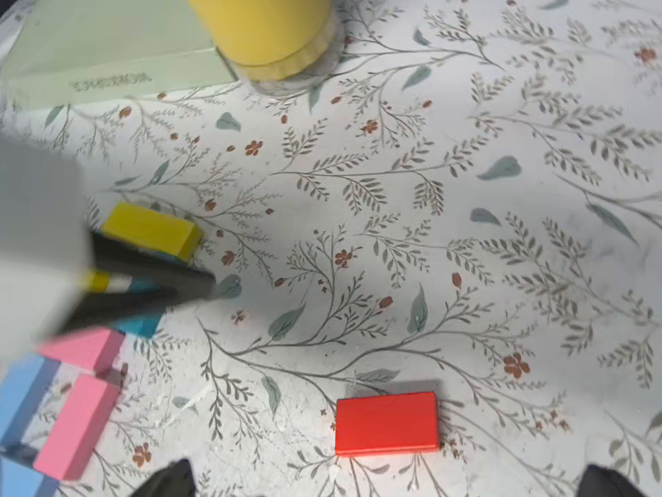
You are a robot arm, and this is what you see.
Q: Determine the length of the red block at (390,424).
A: About 6.0 centimetres.
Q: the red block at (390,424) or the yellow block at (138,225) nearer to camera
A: I'd say the red block.
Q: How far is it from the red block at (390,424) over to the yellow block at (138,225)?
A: About 26.4 centimetres apart.
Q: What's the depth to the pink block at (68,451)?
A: The depth is 31.4 centimetres.
